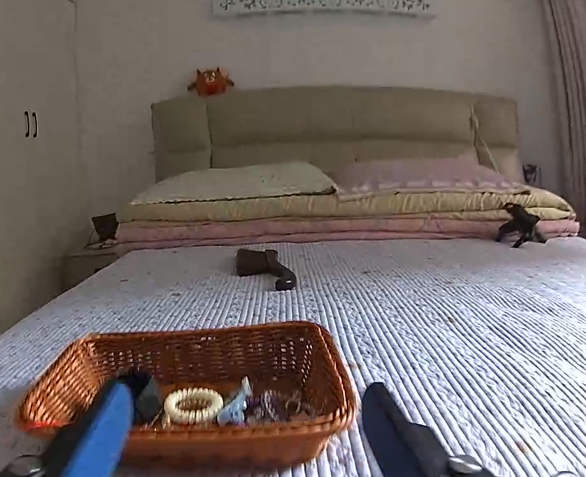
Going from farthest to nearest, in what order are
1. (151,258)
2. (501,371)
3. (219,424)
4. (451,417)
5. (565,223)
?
(565,223) > (151,258) > (501,371) > (451,417) > (219,424)

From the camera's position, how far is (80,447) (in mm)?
73

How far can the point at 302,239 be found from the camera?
4.106 feet

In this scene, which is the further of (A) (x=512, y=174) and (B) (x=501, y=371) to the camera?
(A) (x=512, y=174)

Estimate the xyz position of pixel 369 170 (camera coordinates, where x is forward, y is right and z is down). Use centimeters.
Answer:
(140.7, 28.1, -25.1)

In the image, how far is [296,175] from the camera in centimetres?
136.4

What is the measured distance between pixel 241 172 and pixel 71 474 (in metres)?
1.388

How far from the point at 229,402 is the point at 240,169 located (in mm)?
1184

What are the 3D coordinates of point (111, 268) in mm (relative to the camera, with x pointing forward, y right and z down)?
(1000, -499, 75)

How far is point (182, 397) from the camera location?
33.5 cm

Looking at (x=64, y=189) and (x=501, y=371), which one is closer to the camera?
(x=501, y=371)

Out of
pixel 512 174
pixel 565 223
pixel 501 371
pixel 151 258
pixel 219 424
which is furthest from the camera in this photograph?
pixel 512 174

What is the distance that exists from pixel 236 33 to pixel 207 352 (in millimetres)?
1888

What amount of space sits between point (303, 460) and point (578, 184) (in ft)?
7.416

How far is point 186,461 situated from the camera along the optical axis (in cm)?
27.1

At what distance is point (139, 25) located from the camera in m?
1.833

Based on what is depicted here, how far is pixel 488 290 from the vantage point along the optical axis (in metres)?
0.719

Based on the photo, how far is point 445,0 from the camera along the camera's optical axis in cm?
179.8

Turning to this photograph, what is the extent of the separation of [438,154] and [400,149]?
192 mm

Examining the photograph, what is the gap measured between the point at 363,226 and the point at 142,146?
131.5 cm

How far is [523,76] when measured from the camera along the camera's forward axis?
6.107ft

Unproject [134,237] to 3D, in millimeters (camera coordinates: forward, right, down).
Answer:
(1251, -533, -10)
